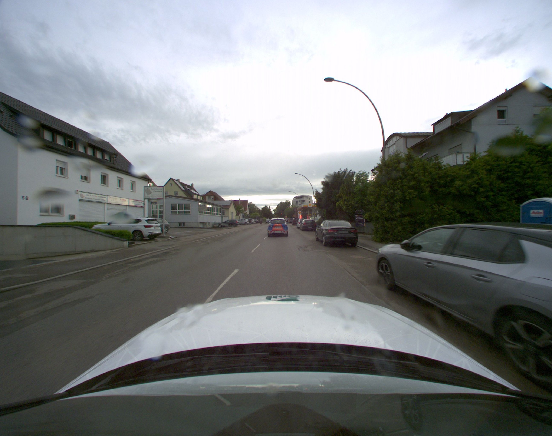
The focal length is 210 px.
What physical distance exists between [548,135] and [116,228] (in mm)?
18880

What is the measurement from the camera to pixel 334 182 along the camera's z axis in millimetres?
24792

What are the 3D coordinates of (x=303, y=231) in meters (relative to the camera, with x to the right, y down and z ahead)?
(2.68, 1.60, 23.49)

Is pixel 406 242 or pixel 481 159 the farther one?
pixel 481 159

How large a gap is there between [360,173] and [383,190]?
26.4 feet

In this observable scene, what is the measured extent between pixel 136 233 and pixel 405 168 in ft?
56.2

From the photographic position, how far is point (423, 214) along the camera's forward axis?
10.4 meters

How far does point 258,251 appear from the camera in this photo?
9.30 metres

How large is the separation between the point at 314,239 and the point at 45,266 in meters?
12.6

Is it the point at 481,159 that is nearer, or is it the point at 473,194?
the point at 473,194

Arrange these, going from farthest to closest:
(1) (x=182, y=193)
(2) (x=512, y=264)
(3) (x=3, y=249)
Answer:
1. (1) (x=182, y=193)
2. (3) (x=3, y=249)
3. (2) (x=512, y=264)

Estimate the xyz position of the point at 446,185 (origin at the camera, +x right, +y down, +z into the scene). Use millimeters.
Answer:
(9060, -1677, 11199)

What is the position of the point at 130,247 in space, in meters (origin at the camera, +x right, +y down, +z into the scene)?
(-8.34, 1.67, 11.55)

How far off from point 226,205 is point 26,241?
42.1 m

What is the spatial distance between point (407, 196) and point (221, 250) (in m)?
9.84

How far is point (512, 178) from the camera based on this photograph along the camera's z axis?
10.7 m

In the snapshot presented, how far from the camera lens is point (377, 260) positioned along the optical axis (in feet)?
15.4

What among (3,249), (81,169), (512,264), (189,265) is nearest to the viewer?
(512,264)

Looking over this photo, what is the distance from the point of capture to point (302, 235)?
55.5 ft

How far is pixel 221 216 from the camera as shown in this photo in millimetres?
46882

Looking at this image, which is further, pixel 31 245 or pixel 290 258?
pixel 31 245

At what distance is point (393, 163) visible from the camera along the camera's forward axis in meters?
11.3

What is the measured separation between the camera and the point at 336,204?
71.8 feet
